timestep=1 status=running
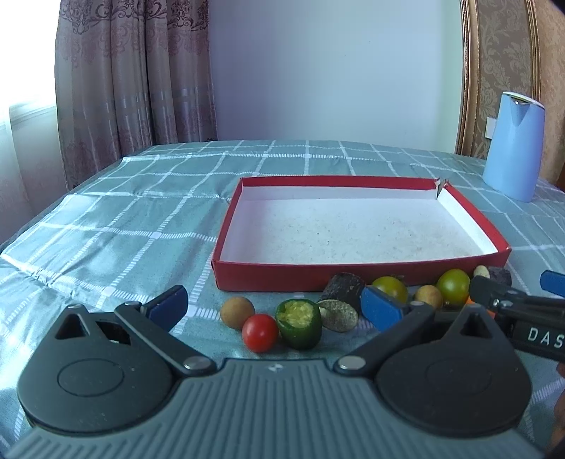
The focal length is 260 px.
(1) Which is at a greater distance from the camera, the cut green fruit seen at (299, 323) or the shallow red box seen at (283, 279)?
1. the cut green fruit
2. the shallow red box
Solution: 2. the shallow red box
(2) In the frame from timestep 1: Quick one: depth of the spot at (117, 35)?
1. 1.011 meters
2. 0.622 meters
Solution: 2. 0.622 meters
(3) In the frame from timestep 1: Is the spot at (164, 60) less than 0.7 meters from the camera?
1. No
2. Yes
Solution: 1. No
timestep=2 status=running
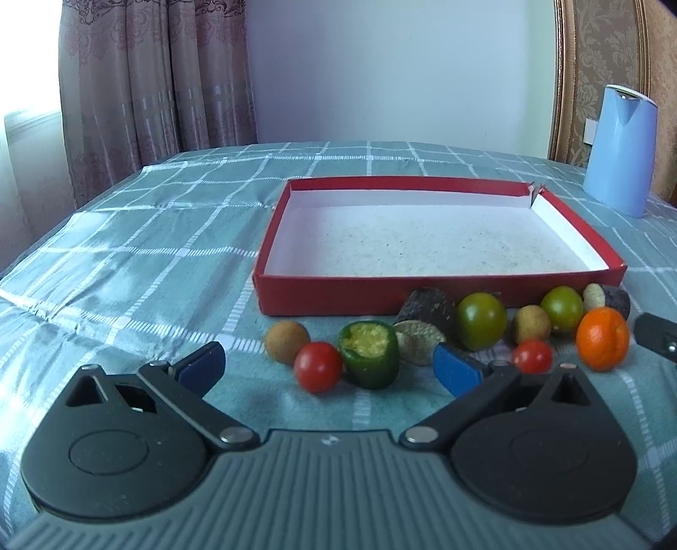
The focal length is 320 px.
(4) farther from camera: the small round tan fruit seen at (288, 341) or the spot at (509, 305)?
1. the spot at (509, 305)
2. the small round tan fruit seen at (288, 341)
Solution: 1. the spot at (509, 305)
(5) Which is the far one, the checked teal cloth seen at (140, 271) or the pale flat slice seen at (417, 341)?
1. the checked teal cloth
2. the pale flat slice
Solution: 1. the checked teal cloth
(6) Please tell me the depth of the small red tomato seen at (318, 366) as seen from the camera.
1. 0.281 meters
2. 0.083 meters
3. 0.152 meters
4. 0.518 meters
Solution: 3. 0.152 meters
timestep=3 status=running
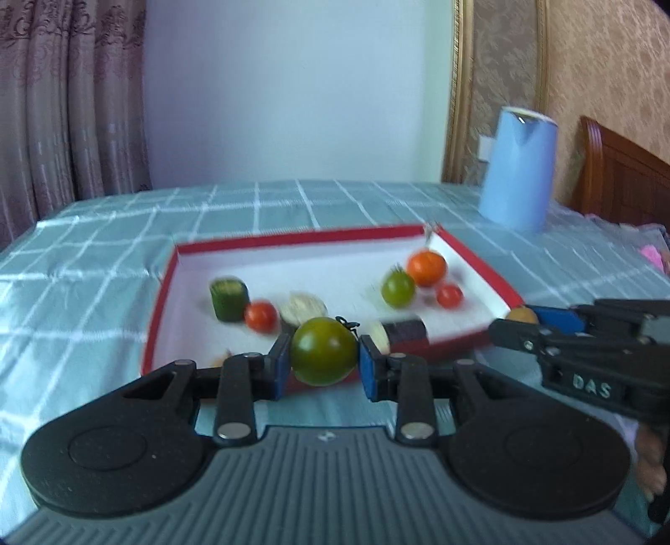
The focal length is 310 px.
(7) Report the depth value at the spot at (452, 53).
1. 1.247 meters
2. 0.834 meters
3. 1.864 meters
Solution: 2. 0.834 meters
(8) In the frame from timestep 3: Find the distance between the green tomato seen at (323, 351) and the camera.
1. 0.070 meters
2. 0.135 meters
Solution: 2. 0.135 meters
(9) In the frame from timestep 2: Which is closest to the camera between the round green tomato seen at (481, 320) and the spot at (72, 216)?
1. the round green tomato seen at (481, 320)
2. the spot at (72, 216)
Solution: 1. the round green tomato seen at (481, 320)
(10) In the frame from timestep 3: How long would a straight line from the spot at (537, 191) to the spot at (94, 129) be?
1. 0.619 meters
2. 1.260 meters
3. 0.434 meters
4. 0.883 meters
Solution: 2. 1.260 meters
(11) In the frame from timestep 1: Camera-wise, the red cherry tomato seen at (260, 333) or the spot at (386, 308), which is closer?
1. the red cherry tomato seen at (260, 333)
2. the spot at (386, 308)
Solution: 2. the spot at (386, 308)
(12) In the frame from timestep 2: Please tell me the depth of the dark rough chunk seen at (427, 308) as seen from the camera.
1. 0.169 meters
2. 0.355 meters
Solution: 1. 0.169 meters
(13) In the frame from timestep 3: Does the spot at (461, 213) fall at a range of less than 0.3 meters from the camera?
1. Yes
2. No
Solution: 2. No
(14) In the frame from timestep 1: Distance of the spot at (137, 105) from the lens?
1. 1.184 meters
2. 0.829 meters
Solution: 2. 0.829 meters
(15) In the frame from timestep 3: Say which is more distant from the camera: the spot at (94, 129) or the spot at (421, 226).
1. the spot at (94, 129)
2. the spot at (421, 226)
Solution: 1. the spot at (94, 129)
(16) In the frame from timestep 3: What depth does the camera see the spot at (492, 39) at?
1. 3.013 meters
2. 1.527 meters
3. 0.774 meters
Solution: 3. 0.774 meters
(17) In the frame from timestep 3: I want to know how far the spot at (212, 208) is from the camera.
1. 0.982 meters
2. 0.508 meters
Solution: 2. 0.508 meters
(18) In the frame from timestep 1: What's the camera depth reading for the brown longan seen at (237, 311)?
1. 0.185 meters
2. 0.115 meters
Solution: 1. 0.185 meters
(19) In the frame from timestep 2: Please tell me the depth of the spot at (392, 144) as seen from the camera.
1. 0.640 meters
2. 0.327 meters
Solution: 1. 0.640 meters
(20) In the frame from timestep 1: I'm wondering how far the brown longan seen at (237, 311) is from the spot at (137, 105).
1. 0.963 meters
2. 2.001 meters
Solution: 1. 0.963 meters
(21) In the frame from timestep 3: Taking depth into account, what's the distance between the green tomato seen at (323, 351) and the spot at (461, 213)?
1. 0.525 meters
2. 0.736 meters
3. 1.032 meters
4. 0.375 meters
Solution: 1. 0.525 meters
